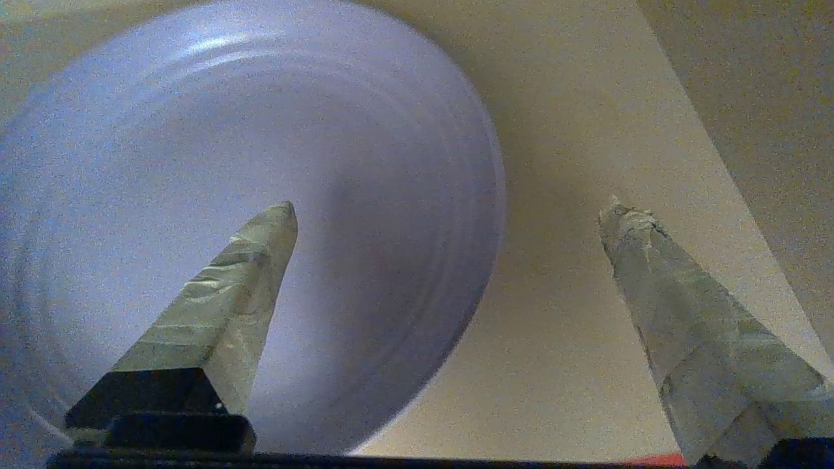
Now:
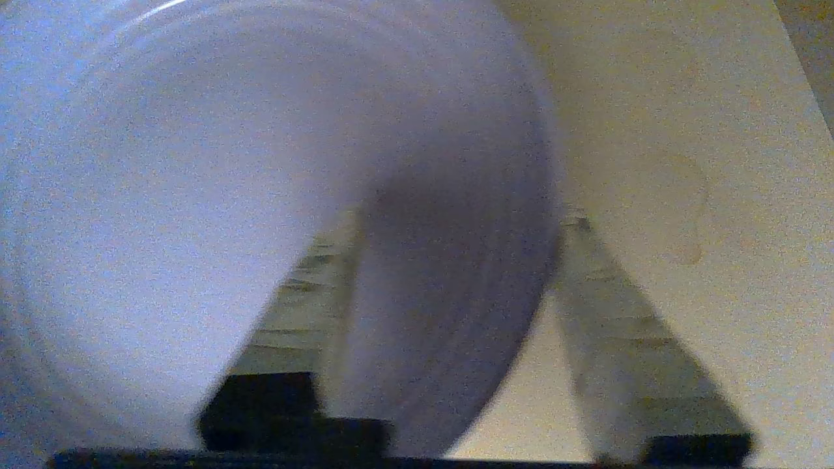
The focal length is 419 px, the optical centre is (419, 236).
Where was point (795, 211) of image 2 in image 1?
[701, 220]
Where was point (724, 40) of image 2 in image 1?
[637, 93]
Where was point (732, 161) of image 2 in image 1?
[649, 182]
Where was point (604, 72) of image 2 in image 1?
[542, 117]
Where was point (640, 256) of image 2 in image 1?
[576, 259]
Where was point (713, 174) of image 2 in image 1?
[633, 192]
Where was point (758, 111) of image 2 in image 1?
[666, 144]
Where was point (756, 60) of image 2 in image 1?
[662, 107]
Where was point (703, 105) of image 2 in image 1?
[622, 140]
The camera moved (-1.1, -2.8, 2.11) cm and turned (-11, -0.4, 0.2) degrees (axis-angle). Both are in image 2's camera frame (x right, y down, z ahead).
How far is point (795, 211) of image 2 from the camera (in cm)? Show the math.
Same point in image 1: (701, 220)
Lens distortion: small
With the camera's turn undone = (701, 220) rotated by (11, 0.4, -0.2) degrees = (713, 137)
Parallax in x = 713 - 795 = -82 px
Pixels from centre = 713 - 419 = 294 px
Depth = (focal length * move right - pixels from centre * move ahead) / parallax = (419 * (-1.1) - 294 * 2.11) / (-82) = (-460.9 - 620.34) / (-82) = -1081.24 / (-82) = 13.2 cm
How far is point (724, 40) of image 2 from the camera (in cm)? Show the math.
Same point in image 1: (637, 93)
Lens distortion: small
With the camera's turn undone = (637, 93) rotated by (11, 0.4, -0.2) degrees = (660, -6)
Parallax in x = 660 - 724 = -64 px
Pixels from centre = 660 - 419 = 241 px
Depth = (focal length * move right - pixels from centre * move ahead) / parallax = (419 * (-1.1) - 241 * 2.11) / (-64) = (-460.9 - 508.51) / (-64) = -969.41 / (-64) = 15.1 cm
